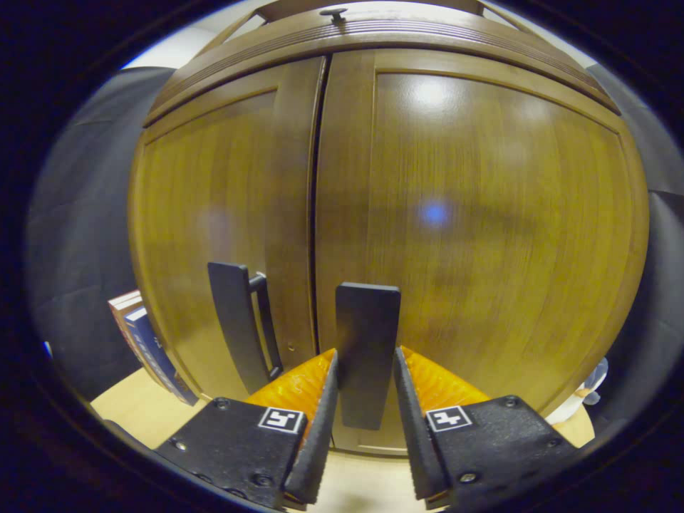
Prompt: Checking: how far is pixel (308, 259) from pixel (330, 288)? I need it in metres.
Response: approx 0.026 metres

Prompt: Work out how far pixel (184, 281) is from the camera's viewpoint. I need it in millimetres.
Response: Close to 190 millimetres.

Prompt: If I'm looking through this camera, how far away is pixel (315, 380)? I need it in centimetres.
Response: Approximately 10.3 centimetres.

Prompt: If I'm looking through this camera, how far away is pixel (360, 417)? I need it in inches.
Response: Depth: 5.3 inches.

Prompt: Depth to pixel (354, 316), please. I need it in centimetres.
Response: That's 11.9 centimetres.

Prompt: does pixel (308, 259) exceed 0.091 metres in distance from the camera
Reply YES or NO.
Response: YES.

